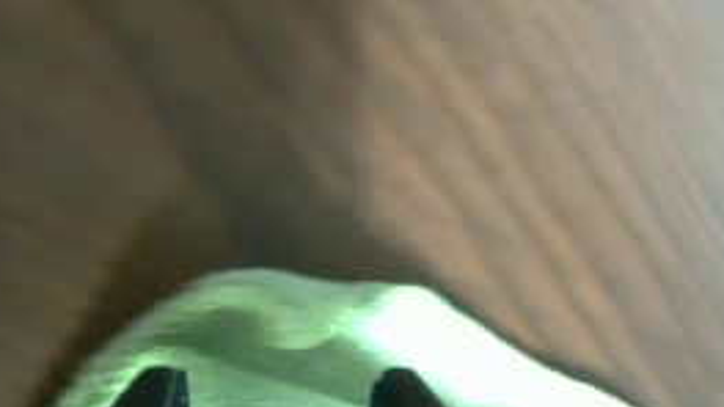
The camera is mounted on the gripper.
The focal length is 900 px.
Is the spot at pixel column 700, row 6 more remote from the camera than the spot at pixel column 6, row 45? Yes.
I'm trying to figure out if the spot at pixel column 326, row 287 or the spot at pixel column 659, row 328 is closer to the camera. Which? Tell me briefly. That would be the spot at pixel column 326, row 287.
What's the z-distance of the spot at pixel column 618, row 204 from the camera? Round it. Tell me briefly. 10 inches.
